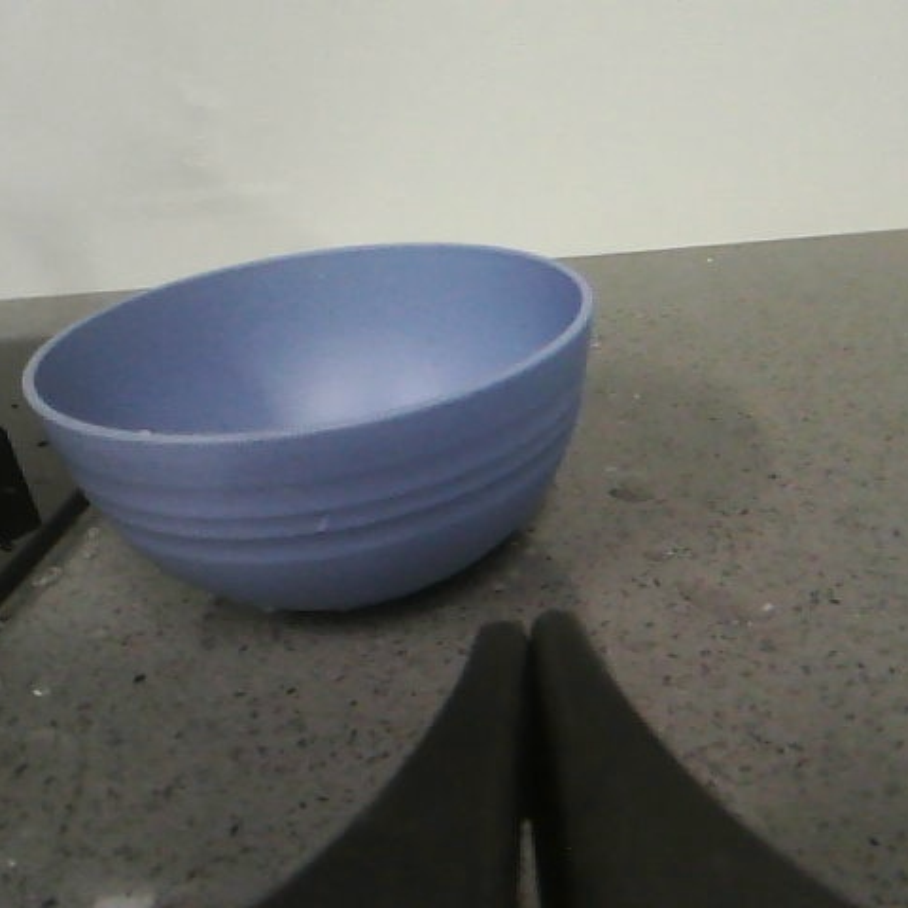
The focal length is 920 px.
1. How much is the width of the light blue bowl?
around 120 mm
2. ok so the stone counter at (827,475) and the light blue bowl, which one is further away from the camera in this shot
the stone counter
